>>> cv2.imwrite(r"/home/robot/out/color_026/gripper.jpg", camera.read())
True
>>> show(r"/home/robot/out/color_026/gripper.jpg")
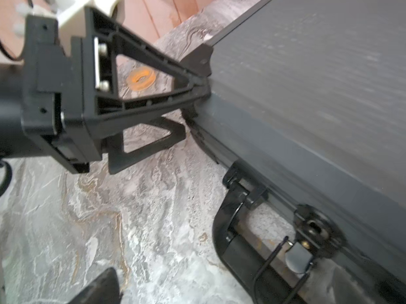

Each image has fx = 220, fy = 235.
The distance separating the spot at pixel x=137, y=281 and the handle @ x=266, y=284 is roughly 120 millimetres.
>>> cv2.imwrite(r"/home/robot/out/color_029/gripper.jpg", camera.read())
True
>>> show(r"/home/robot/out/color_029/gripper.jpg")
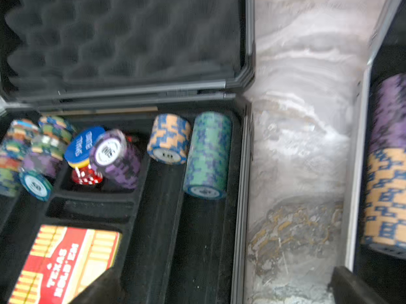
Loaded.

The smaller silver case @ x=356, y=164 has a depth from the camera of 166 millimetres.
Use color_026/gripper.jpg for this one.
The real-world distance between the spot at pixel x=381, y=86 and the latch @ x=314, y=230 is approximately 89 millimetres.
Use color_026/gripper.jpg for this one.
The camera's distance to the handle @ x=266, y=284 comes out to 152 millimetres.
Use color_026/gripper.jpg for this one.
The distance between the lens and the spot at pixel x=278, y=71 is 153 millimetres.
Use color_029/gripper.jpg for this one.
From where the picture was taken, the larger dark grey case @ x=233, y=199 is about 184 millimetres away.
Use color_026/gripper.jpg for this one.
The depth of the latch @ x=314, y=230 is 128 millimetres.
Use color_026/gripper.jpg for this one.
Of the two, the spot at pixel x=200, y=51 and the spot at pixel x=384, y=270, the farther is the spot at pixel x=200, y=51.
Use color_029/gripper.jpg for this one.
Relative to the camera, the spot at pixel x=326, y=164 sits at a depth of 206 millimetres.
